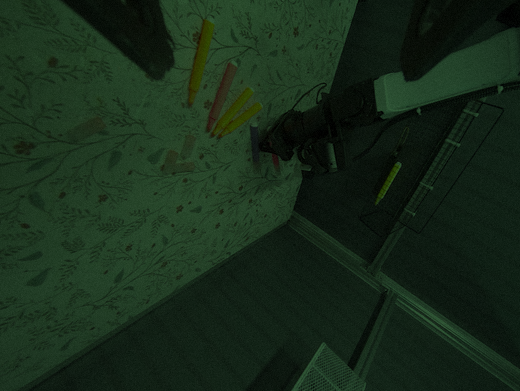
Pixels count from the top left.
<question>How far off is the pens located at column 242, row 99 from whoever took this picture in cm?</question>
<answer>47.6 cm</answer>
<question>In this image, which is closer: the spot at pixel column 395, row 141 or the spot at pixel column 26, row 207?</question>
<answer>The spot at pixel column 26, row 207</answer>
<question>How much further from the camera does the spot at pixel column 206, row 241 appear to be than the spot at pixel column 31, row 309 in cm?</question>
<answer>24.1 cm</answer>
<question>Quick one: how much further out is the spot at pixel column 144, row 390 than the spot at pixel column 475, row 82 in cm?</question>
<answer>19.6 cm</answer>
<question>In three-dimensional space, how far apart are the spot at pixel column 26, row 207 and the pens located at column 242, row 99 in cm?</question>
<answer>34.9 cm</answer>
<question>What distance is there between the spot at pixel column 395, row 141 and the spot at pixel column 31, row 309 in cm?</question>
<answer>86.0 cm</answer>
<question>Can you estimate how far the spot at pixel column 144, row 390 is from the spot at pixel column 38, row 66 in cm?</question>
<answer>52.8 cm</answer>
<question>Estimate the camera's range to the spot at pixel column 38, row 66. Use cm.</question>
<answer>27.3 cm</answer>
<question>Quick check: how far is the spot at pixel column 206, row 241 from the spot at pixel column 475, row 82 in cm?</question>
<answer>59.3 cm</answer>
